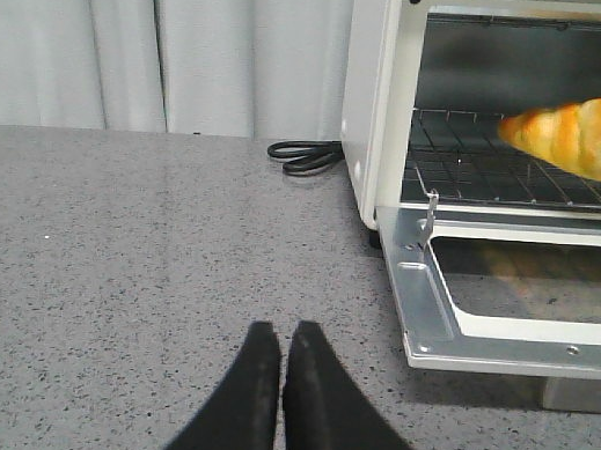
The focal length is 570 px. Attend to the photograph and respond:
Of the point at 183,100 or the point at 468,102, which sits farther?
the point at 183,100

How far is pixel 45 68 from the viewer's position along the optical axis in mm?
653

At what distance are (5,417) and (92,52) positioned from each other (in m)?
0.480

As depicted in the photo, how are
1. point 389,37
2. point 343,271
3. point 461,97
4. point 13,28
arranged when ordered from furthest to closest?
point 13,28 → point 461,97 → point 343,271 → point 389,37

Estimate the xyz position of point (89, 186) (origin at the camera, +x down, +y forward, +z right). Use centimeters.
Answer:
(-3.6, 53.3, -19.8)

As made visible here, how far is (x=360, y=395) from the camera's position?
3.39 inches

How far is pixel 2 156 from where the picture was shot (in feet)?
1.915

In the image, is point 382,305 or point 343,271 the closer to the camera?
point 382,305

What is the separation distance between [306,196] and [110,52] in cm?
29.9

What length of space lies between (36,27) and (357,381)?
549 millimetres

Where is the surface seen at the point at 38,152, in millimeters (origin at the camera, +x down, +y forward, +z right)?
(-78, 602, -279)

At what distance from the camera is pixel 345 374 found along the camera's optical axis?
9.2 centimetres

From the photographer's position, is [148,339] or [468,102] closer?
[148,339]

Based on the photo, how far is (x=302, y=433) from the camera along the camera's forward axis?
82 mm

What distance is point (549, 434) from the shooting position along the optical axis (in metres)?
0.293

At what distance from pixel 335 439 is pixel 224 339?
10.91 inches

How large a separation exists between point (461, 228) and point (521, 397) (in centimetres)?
12.7

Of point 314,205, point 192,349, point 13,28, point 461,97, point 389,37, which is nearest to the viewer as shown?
point 192,349

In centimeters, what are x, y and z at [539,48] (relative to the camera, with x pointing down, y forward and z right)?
(-17.2, 55.8, 23.2)

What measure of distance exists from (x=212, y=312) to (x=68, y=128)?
0.421 metres

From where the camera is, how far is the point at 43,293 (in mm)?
375

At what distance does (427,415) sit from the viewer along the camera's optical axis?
299 millimetres

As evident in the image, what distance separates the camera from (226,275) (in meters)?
0.408
